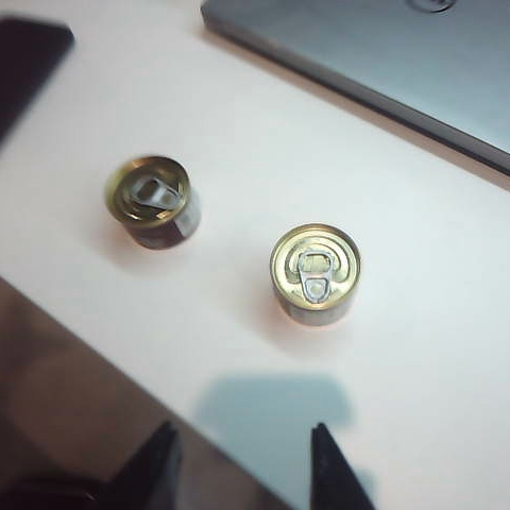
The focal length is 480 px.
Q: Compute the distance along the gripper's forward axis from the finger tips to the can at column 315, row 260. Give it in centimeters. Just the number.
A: 18.3
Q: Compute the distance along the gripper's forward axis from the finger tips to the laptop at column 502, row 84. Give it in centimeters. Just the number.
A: 31.5
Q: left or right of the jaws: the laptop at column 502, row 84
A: right
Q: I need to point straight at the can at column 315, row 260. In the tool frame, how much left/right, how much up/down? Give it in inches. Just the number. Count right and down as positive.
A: (0.7, 2.9)
